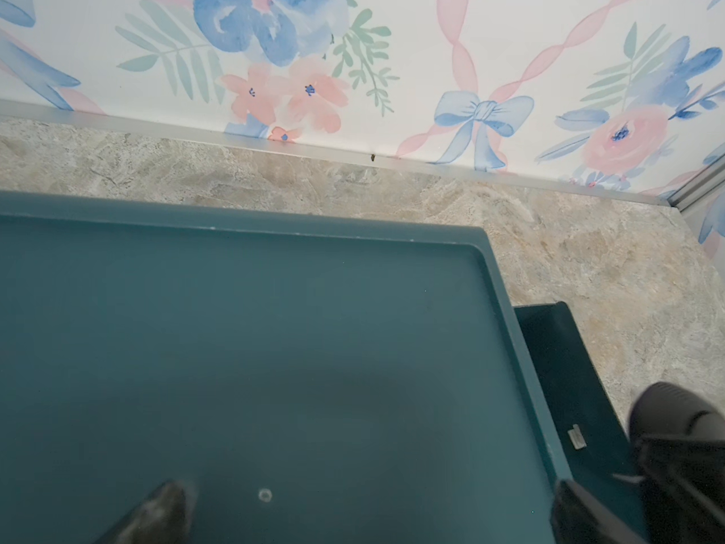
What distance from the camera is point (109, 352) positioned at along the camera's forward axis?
0.365 feet

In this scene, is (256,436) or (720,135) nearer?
(256,436)

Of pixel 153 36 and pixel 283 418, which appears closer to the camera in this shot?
pixel 283 418

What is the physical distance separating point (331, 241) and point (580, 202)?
58.4cm

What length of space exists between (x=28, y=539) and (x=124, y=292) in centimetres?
6.1

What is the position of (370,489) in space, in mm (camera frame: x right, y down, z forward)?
(2, 60, 110)

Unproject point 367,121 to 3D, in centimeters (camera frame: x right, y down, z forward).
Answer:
(0.6, -18.1, 49.6)

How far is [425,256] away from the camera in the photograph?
0.16 metres

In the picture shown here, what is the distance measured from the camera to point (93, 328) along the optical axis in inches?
4.46

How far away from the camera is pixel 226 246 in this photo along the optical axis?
0.14 m

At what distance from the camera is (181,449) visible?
0.339ft

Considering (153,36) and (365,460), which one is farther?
(153,36)

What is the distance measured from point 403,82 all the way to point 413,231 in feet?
1.18

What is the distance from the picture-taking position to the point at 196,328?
0.12 metres

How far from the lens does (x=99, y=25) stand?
370 millimetres

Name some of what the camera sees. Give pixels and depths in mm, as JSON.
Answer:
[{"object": "teal drawer box", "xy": [189, 346], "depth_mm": 118}]

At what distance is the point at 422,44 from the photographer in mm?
429

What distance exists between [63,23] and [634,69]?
64.8 centimetres
